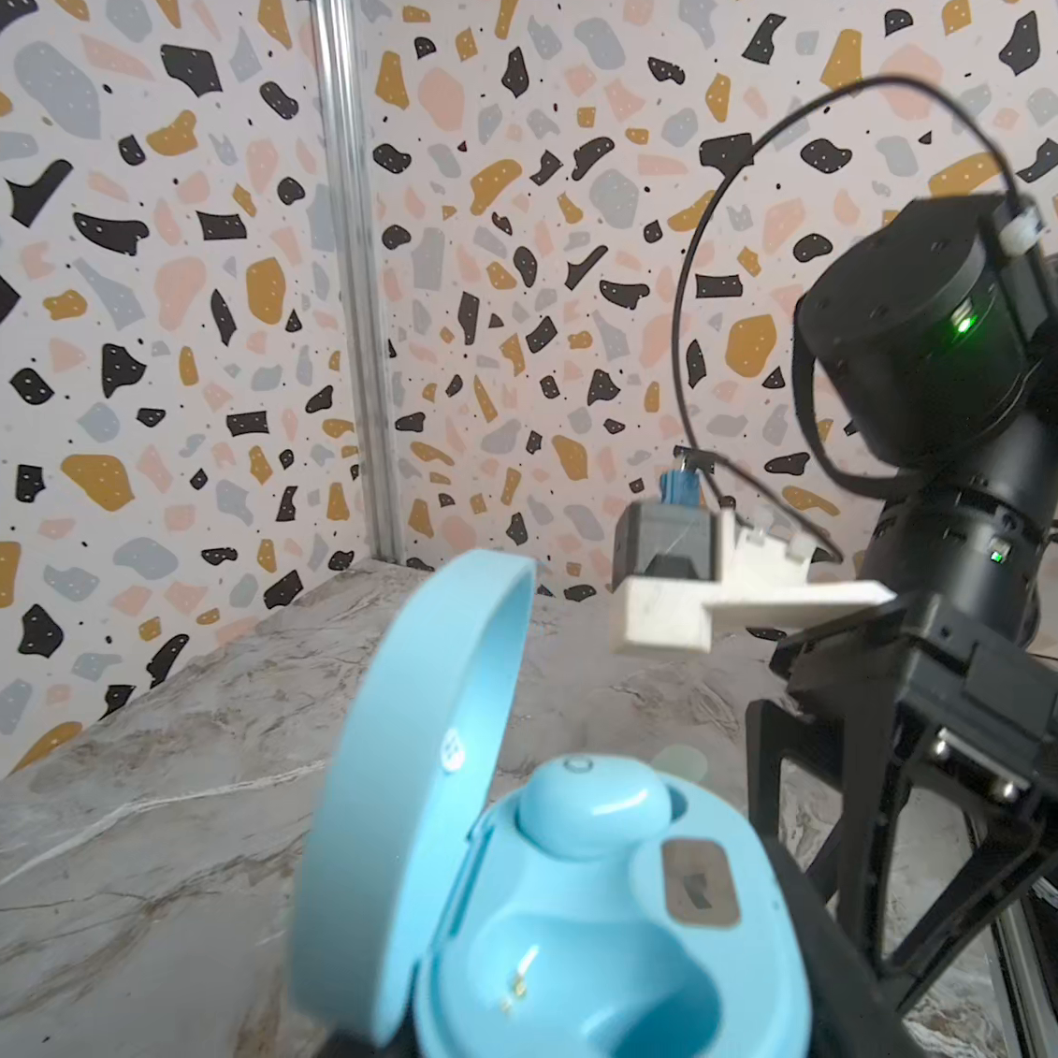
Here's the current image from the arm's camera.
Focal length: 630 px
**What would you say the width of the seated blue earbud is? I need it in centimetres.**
1.3 cm

